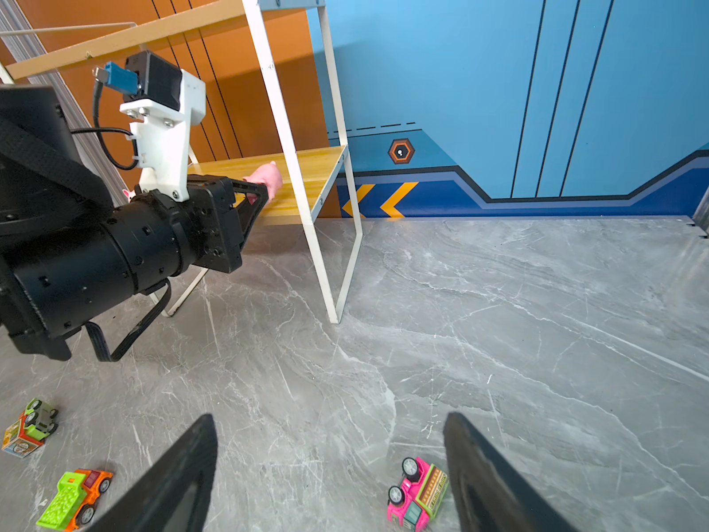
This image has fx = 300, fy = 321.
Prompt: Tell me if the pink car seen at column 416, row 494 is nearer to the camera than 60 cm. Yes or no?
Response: Yes

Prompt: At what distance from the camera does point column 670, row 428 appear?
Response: 28 cm or so.

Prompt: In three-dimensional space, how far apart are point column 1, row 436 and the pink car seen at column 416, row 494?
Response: Straight line: 50 cm.

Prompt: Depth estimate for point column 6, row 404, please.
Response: Around 38 cm.

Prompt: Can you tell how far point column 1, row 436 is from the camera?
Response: Estimated at 34 cm.

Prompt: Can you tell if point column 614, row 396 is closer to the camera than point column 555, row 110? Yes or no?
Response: Yes

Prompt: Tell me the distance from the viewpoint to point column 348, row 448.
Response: 29 cm, roughly.

